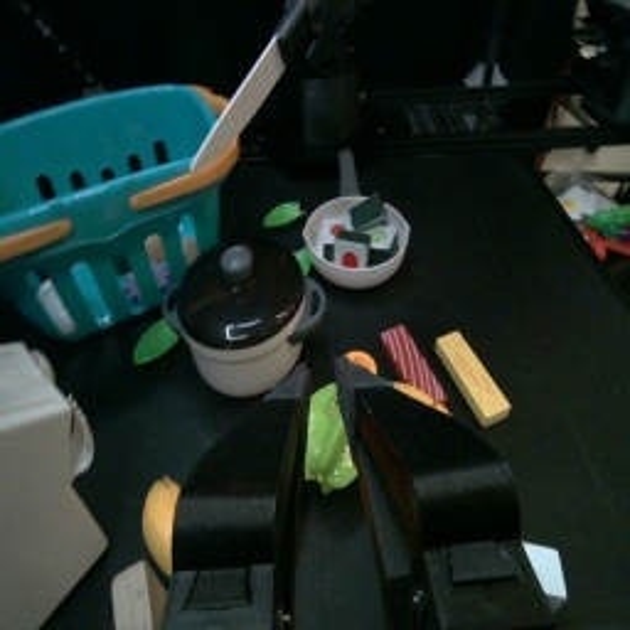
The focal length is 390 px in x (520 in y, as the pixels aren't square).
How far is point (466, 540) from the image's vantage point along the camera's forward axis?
0.232 ft

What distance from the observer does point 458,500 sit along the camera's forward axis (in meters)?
0.071

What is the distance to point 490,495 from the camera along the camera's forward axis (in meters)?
0.071

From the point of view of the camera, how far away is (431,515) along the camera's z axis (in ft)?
0.231

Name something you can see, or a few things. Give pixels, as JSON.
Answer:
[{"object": "knife", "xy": [249, 111]}]

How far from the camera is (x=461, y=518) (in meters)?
0.071

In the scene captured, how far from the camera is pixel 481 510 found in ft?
0.233

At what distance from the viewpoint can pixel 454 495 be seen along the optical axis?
2.81 inches

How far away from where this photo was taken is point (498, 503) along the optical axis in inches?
2.80
